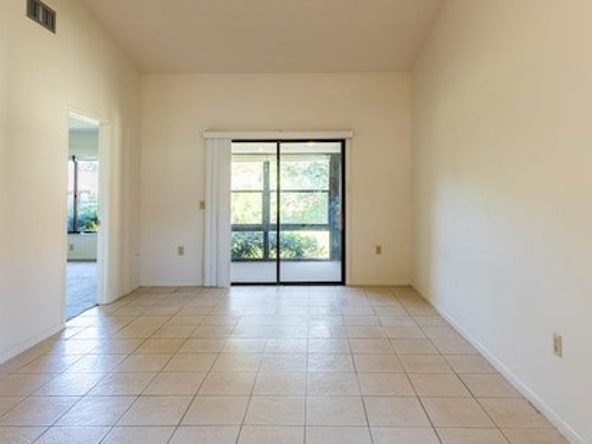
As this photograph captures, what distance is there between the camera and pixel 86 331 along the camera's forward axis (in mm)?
3616

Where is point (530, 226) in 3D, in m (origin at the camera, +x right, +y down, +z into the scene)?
(1.29, 0.02, 2.04)

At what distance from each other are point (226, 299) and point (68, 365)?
2053 mm

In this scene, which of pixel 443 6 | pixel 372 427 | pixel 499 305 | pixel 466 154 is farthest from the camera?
pixel 443 6

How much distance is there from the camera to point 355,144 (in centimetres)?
536

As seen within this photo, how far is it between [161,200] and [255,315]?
243 cm

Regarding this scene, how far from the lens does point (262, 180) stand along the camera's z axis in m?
5.66

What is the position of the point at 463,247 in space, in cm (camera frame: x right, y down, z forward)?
(140, 22, 316)

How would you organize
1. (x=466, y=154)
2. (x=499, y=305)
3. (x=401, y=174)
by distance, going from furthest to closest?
(x=401, y=174), (x=466, y=154), (x=499, y=305)

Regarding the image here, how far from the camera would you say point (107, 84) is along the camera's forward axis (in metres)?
4.53

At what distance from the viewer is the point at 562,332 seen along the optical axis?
1.74 metres

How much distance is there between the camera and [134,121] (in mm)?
5325

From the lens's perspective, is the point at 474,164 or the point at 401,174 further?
the point at 401,174

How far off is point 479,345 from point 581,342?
49.5 inches

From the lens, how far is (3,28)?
9.70 feet

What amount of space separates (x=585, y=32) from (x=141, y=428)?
271 cm

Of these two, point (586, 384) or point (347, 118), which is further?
point (347, 118)

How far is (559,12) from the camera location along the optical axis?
1.76 meters

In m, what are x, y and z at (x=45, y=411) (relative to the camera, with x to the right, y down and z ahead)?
(-1.30, 1.00, 2.21)

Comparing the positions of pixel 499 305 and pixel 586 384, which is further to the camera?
pixel 499 305

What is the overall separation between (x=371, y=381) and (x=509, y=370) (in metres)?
0.85

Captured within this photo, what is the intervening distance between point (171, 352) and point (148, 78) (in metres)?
4.00

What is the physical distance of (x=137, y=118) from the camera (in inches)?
213
